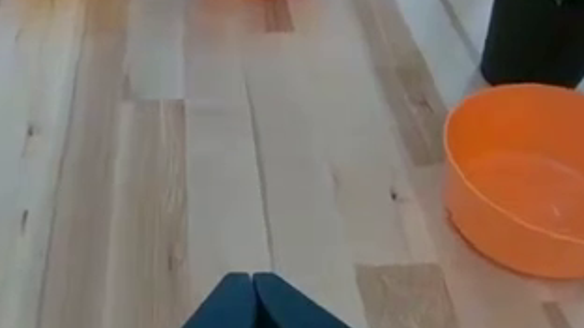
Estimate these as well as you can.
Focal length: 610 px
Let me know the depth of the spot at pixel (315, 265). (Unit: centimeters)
The depth is 32.5 centimeters.
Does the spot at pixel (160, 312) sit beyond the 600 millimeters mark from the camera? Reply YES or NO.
NO.
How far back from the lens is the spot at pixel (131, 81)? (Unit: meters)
It's roughly 0.425 meters from the lens.
